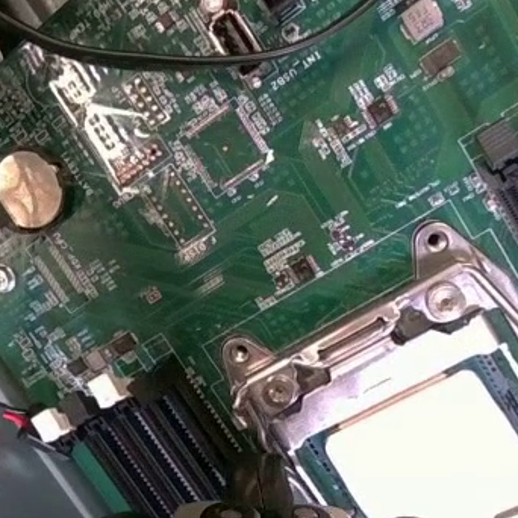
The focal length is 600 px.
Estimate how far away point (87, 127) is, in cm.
15.2
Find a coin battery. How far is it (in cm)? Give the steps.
Pixel: (24, 191)
Edge pixels: (6, 154), (53, 221)
Size in the image = sqrt((53 - 6)^2 + (221 - 154)^2) = 82 px
Real size ≈ 2.1 cm
Depth = focal length * real size / size in the image = 600 * 2.1 / 82 = 15.4 cm
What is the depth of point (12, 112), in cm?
15.6
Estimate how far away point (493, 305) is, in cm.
14.0
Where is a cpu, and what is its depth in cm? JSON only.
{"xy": [435, 455], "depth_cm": 14.8}
